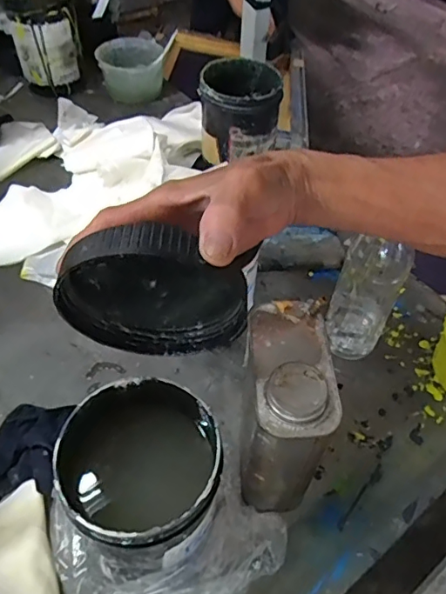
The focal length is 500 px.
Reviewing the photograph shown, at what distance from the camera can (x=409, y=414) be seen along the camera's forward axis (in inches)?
19.90

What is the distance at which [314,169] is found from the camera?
32.7 centimetres

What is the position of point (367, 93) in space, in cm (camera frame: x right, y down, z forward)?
(65.3, -92.3, 221.1)

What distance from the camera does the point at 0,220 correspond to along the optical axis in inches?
25.42

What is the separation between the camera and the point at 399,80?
2168 mm

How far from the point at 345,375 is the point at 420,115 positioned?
6.555 ft

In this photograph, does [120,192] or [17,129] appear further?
[17,129]

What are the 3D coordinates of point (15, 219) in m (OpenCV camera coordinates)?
(-0.265, -0.099, 0.647)

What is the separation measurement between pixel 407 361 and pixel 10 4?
0.742 meters

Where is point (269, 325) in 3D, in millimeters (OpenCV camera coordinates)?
(36, 22, 376)

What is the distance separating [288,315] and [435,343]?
25.8cm

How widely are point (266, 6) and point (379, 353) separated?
48.6 cm

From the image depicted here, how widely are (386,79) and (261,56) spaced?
1722 mm

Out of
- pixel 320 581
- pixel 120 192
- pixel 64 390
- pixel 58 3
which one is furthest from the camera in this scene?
pixel 58 3

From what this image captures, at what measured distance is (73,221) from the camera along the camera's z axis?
639 mm

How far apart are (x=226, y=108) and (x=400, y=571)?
1021 mm

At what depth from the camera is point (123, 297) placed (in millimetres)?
314

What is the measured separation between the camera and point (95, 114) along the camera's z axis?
2.663 feet

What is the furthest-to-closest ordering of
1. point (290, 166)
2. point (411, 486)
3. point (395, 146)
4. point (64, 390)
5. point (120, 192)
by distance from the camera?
1. point (395, 146)
2. point (120, 192)
3. point (64, 390)
4. point (411, 486)
5. point (290, 166)

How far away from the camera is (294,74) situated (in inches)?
47.22

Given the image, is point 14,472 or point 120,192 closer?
point 14,472

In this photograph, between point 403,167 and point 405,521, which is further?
point 405,521

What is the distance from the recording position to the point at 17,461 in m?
0.456
